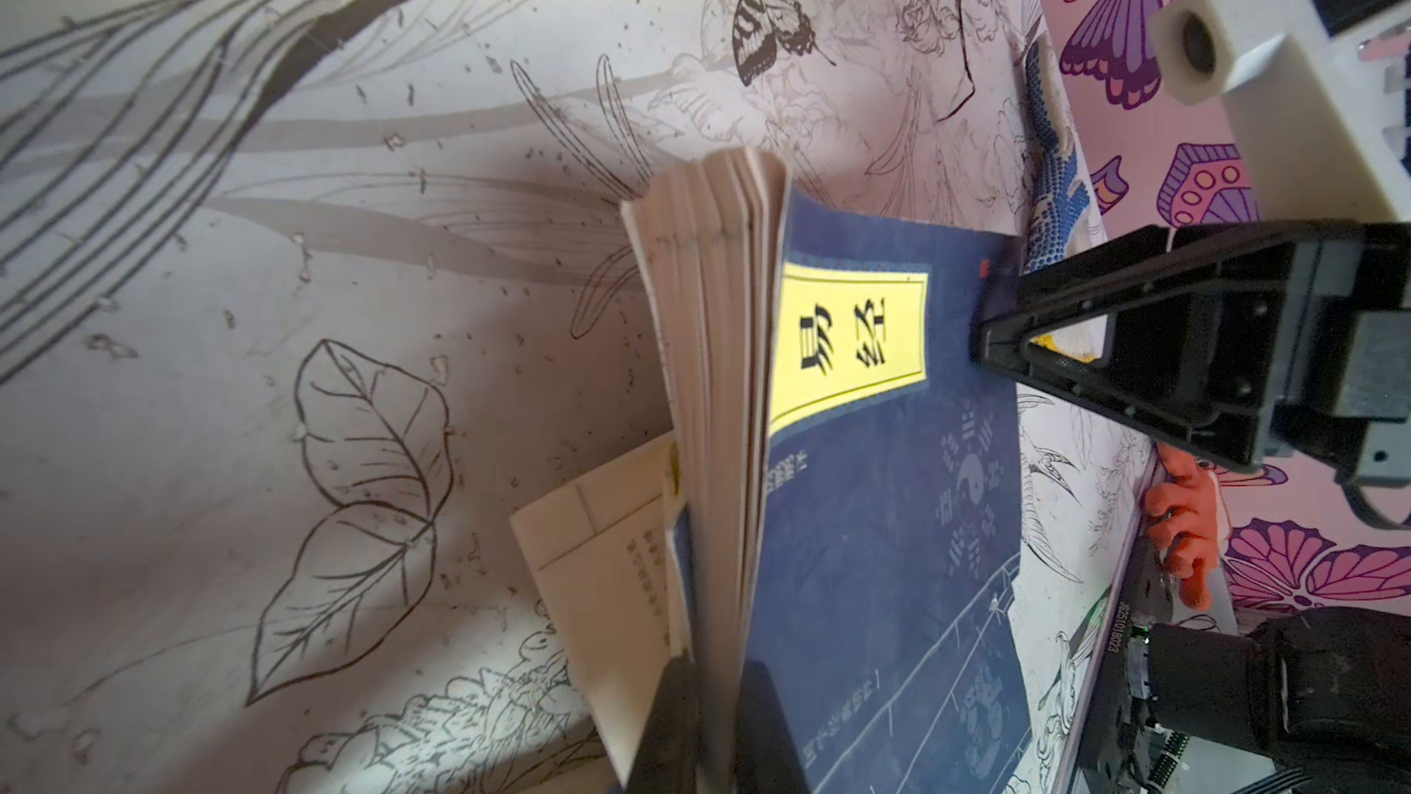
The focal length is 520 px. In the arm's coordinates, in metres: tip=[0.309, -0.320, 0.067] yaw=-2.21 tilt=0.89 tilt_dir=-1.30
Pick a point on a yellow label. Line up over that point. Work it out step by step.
Yellow label: pixel (850, 329)
Going straight down, the gripper lands at: (579, 637)
Gap right in the picture ≈ 0.038 m
Gap up in the picture ≈ 0.071 m
Picture right, in the arm's axes = (cos(yaw), sin(yaw)) = (cos(-2.21), sin(-2.21)) = (-0.597, -0.803)
Picture up, in the arm's axes = (-sin(yaw), cos(yaw)) = (0.803, -0.597)
Move = gap right × picture right + gap up × picture up = 0.038 × (-0.597, -0.803) + 0.071 × (0.803, -0.597) = (0.034, -0.073) m
Target = tip + move = (0.309, -0.320) + (0.034, -0.073) = (0.343, -0.393) m
Distance to move = √(0.034² + (-0.073)²) = 0.081 m
Lined up before moving (within 0.02 m)? 0.081 ≥ 0.02, so no
